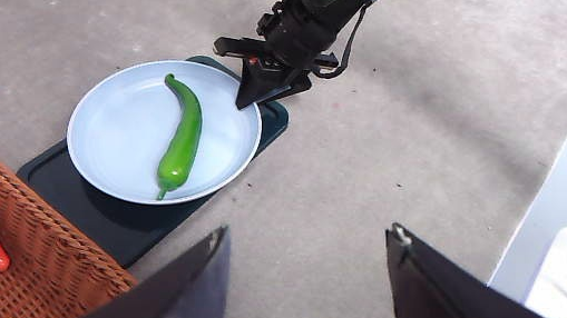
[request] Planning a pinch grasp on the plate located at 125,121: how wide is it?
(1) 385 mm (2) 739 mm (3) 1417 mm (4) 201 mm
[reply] (4)
